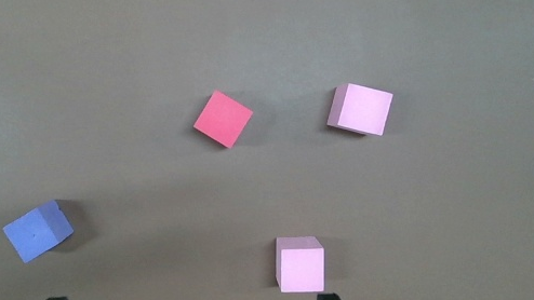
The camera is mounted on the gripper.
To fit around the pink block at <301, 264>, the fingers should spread 68 mm.
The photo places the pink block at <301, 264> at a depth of 584 mm.
